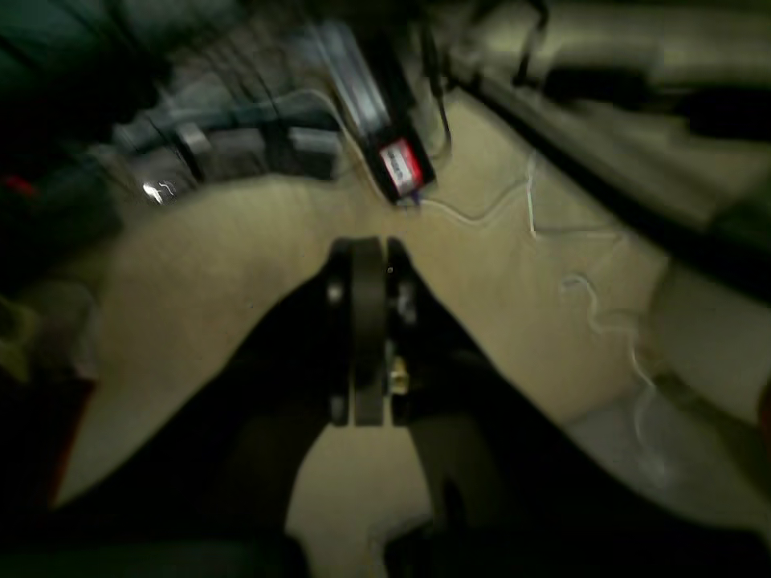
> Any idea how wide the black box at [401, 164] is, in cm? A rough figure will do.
Approximately 11 centimeters.
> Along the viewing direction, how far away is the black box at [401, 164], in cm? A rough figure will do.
Approximately 79 centimeters.
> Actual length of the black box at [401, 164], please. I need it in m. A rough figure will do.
Approximately 0.29 meters.
